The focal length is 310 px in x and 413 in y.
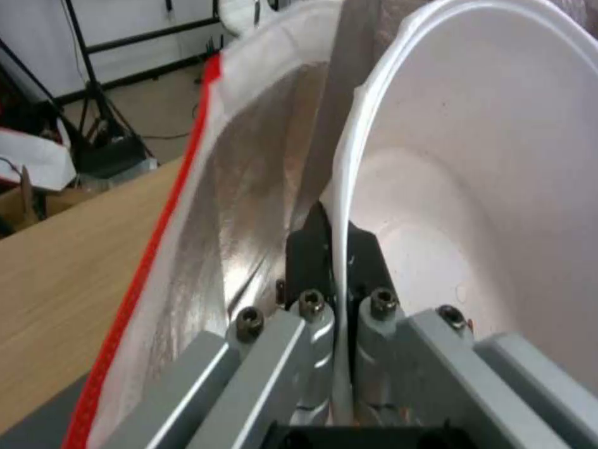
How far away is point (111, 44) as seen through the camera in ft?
7.136

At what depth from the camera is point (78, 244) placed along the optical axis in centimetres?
44.2

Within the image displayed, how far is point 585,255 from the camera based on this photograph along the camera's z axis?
193 mm

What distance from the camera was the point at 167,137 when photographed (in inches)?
83.18

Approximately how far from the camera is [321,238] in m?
0.122

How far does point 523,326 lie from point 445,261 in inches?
2.56

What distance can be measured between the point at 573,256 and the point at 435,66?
0.133m

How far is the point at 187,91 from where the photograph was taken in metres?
2.511

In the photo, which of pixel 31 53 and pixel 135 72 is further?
pixel 135 72

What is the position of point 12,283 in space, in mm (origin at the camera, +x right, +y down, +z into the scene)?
(-378, 58, 398)

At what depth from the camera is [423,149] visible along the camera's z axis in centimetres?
20.8

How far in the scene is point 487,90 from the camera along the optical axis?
18.8cm

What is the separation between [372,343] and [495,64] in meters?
0.159

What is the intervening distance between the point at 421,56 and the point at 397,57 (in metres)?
0.037

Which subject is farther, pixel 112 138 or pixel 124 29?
pixel 124 29

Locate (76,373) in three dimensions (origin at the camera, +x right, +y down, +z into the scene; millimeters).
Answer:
(-245, 124, 333)

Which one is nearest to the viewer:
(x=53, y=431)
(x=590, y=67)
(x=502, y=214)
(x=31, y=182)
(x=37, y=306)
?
(x=590, y=67)

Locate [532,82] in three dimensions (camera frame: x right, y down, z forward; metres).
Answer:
(0.139, -0.063, 0.181)

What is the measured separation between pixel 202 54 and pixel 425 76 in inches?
117.06

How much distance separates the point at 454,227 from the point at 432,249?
0.87 inches

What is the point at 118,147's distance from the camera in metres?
1.810

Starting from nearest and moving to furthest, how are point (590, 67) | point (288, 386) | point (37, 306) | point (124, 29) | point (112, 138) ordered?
point (288, 386) → point (590, 67) → point (37, 306) → point (112, 138) → point (124, 29)

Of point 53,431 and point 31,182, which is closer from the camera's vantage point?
point 53,431
